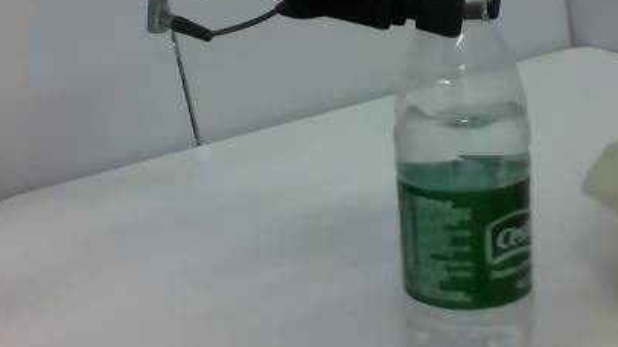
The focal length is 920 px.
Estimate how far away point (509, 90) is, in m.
0.394
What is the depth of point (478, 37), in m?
0.394
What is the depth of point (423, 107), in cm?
39.7
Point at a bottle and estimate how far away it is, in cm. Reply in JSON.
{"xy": [460, 102], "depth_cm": 38.9}
